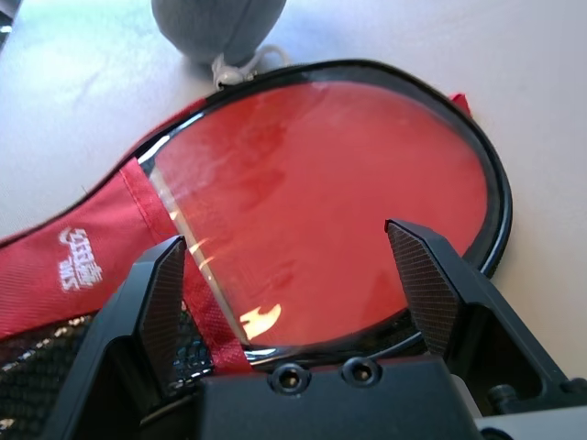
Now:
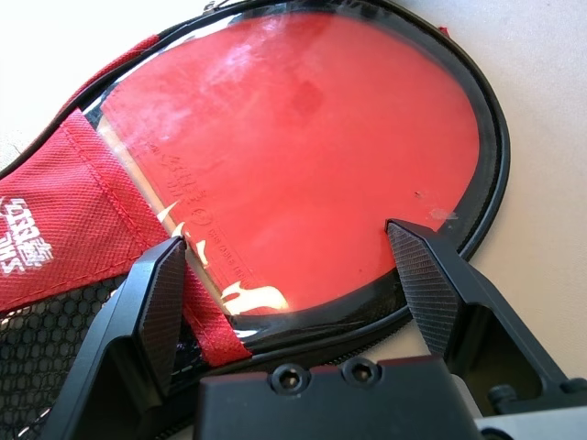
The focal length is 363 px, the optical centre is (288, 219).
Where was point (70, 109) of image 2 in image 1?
[129, 158]
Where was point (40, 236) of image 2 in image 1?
[94, 261]
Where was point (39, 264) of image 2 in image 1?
[91, 283]
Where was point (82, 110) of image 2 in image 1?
[137, 159]
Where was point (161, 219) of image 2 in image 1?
[192, 251]
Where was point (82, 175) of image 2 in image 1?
[132, 212]
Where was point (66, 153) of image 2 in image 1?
[122, 194]
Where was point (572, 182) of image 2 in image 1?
[571, 247]
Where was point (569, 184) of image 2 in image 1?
[567, 248]
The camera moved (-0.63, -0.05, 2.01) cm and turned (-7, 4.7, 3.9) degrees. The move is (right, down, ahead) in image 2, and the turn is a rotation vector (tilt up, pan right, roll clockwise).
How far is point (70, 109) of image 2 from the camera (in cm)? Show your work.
Match in image 1: (129, 158)
Lens distortion: small
Without the rotation = (129, 158) rotated by (7, -4.7, -3.9) degrees = (81, 121)
Parallax in y = 121 - 109 = 12 px
Pixels from centre = 121 - 219 = -98 px
Depth = (focal length * move down - pixels from centre * move ahead) / parallax = (363 * (-0.05) - (-98) * 2.01) / 12 = (-18.15 - (-196.98)) / 12 = 178.83 / 12 = 14.9 cm
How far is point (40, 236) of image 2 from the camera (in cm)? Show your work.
Match in image 1: (94, 261)
Lens distortion: small
Without the rotation = (94, 261) rotated by (7, -4.7, -3.9) degrees = (58, 232)
Parallax in x = 58 - 40 = 18 px
Pixels from centre = 58 - 288 = -230 px
Depth = (focal length * move right - pixels from centre * move ahead) / parallax = (363 * (-0.63) - (-230) * 2.01) / 18 = (-228.69 - (-462.3)) / 18 = 233.61 / 18 = 13.0 cm
